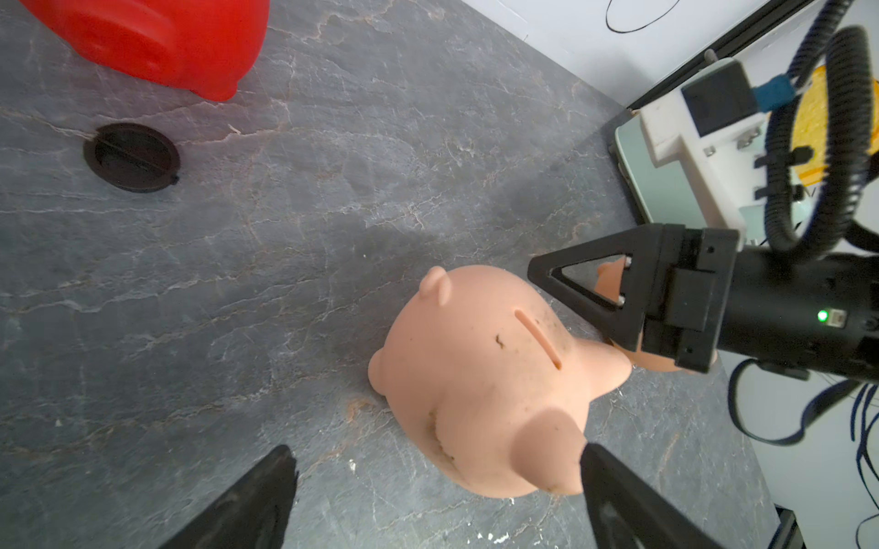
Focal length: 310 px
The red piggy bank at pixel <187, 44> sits 18.9 cm from the gripper's fingertips.
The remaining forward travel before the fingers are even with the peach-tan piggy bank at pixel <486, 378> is 3.3 cm.
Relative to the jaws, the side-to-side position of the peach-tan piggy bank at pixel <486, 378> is 2.1 cm to the right.
